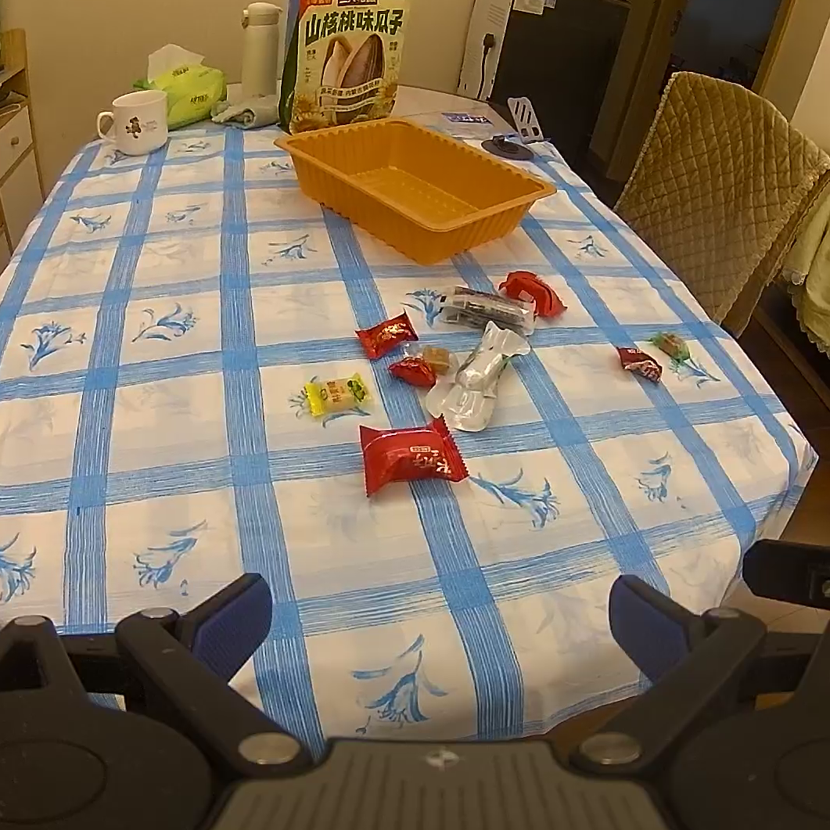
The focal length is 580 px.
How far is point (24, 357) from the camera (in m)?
0.409
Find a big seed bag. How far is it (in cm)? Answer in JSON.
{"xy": [351, 59], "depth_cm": 73.9}
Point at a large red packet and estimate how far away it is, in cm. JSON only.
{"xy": [411, 458], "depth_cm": 37.7}
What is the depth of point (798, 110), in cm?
163.4
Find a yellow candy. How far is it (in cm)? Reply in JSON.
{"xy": [337, 395], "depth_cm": 42.5}
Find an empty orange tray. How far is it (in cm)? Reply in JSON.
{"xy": [414, 188], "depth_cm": 71.1}
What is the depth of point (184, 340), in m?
0.454
